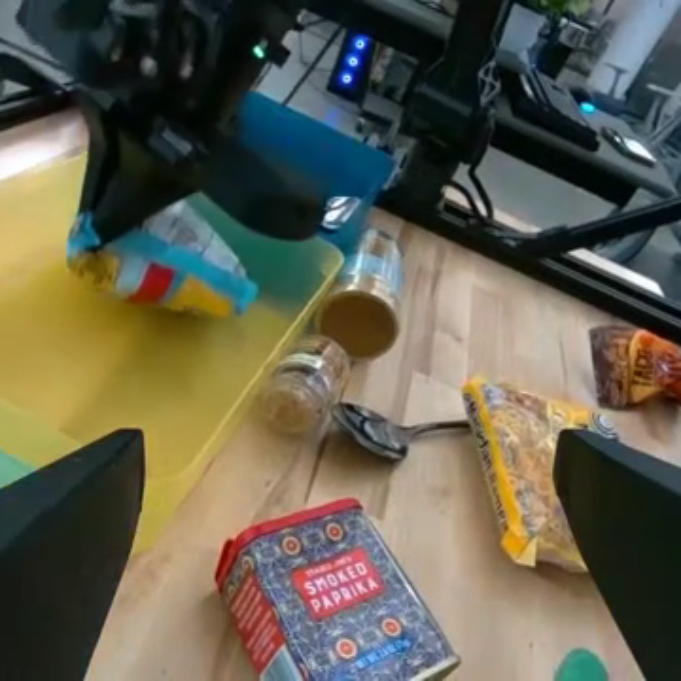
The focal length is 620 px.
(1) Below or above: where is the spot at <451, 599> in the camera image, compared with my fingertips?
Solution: below
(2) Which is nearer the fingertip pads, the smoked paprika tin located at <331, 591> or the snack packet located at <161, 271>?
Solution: the smoked paprika tin
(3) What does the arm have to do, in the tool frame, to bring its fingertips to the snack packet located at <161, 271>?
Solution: 8.9 cm left, 2.3 cm down, 24.4 cm forward
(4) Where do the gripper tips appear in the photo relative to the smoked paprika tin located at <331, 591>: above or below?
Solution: above
